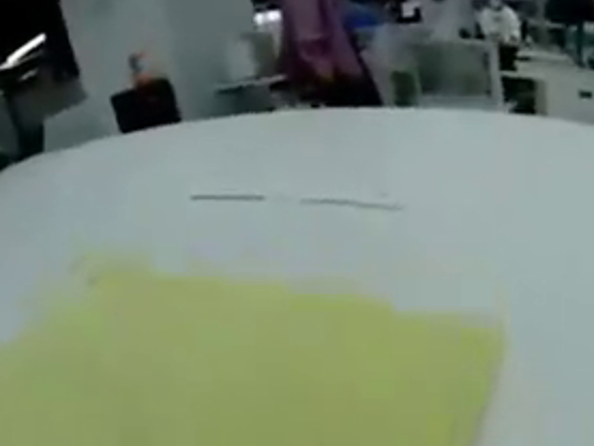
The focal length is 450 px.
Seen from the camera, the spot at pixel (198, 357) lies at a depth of 0.27 m.
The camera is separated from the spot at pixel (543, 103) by 1.97 m.
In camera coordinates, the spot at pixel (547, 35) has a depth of 4.80 m.
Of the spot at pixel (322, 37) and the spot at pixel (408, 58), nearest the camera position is the spot at pixel (322, 37).
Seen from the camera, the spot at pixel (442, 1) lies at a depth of 5.67 m.
